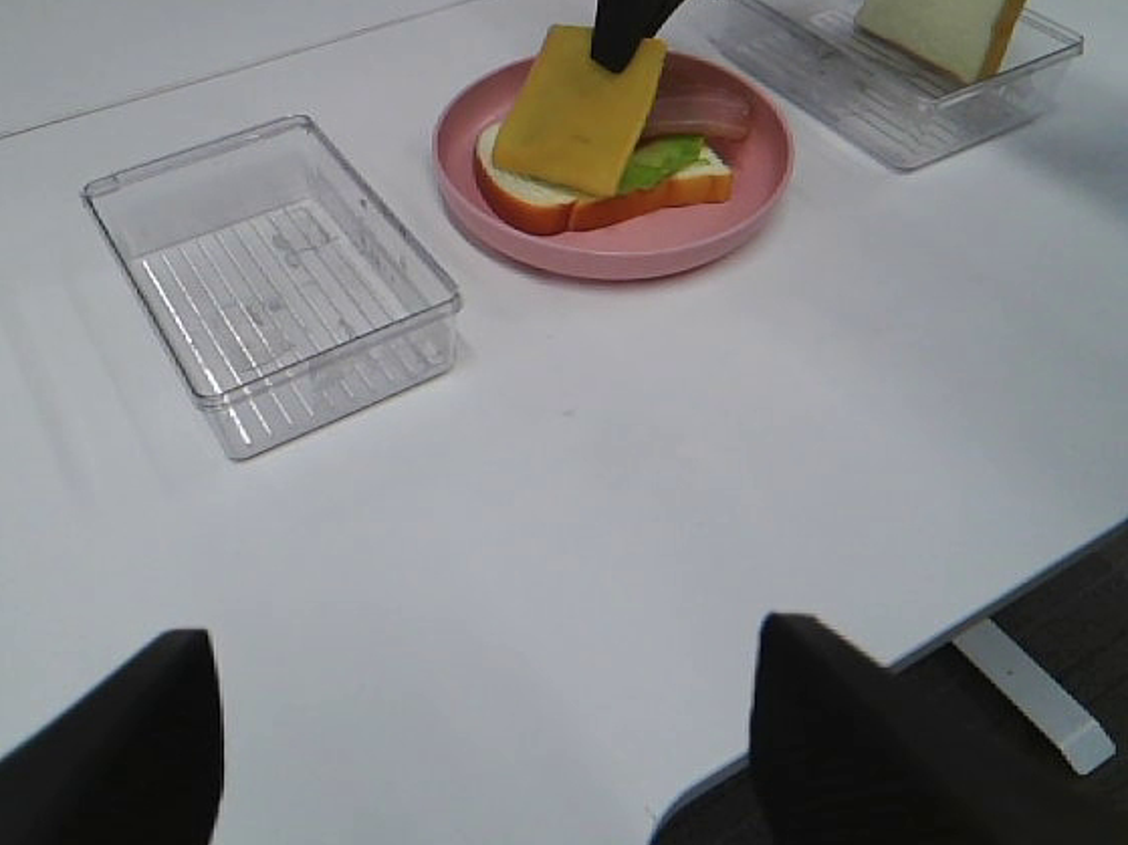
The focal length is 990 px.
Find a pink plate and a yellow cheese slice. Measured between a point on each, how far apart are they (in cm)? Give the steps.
Pink plate: at (672, 240), depth ≈ 56.3 cm
Yellow cheese slice: at (574, 126), depth ≈ 56.1 cm
Gap across the image ≈ 8.5 cm
Depth gap = 56.3 - 56.1 = 0.2 cm
Straight-line distance = √(gap across the image² + depth gap²) = √(8.5² + 0.2²) = 8.5 cm
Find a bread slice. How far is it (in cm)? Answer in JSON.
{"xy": [537, 206], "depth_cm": 55.7}
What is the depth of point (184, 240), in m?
0.58
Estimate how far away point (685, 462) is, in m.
0.46
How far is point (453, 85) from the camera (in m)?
0.69
